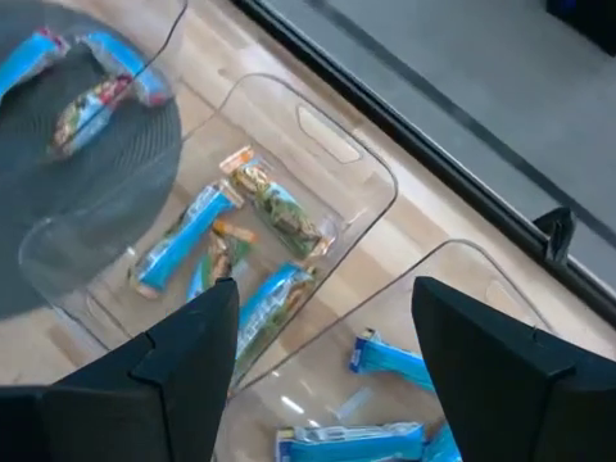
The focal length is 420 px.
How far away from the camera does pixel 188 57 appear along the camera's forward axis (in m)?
0.497

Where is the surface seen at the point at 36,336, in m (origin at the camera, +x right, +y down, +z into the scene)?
(-0.225, 0.088, 0.339)

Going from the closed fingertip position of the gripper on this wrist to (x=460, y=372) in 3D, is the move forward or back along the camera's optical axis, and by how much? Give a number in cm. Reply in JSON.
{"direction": "back", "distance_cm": 2.5}

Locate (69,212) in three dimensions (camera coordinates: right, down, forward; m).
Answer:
(-0.223, -0.017, 0.386)

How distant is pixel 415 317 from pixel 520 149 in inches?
80.11

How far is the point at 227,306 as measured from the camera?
0.090 meters

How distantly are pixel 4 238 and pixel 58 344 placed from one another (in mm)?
111

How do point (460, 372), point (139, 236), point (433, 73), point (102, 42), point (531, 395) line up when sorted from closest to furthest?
point (531, 395), point (460, 372), point (139, 236), point (102, 42), point (433, 73)

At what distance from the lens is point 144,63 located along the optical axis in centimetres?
47.2

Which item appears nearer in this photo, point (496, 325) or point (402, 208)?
point (496, 325)

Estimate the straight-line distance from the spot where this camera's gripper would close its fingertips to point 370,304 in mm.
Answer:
315

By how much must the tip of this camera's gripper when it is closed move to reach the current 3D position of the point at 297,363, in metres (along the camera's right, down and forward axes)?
(-0.018, 0.101, 0.266)

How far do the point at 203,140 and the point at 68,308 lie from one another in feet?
0.701

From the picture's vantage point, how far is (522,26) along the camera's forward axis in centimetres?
224.9

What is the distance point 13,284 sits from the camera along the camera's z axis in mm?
350

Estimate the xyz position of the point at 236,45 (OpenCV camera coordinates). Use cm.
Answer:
(-9.0, -23.3, 52.2)

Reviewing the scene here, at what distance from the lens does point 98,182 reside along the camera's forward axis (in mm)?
404

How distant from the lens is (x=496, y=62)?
209.1cm

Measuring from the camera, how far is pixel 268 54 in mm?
528

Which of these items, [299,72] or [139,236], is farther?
[299,72]

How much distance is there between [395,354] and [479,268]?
16.2cm

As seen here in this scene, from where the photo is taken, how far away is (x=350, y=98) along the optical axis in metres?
0.518

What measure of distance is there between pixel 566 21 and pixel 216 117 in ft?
8.454

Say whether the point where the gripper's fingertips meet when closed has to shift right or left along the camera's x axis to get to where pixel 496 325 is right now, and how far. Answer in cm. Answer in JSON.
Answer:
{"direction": "right", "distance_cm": 2.6}

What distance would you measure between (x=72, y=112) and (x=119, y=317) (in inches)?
8.00

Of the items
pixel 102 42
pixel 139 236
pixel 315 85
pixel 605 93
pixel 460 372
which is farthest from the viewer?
pixel 605 93
